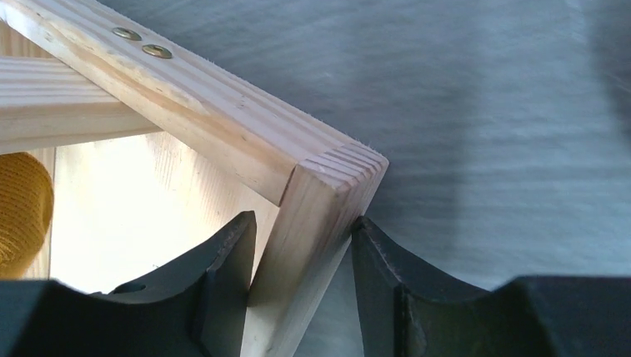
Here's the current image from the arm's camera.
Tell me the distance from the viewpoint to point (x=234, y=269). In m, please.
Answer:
0.107
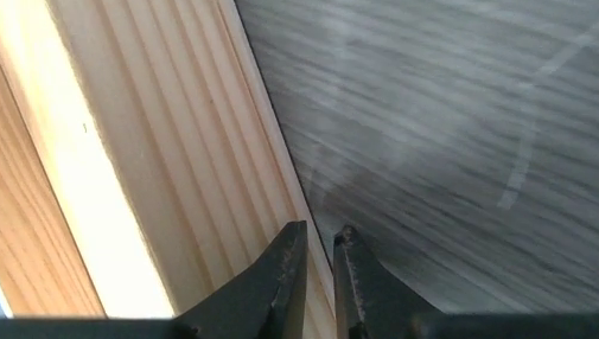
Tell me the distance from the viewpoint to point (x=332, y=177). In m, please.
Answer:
0.146
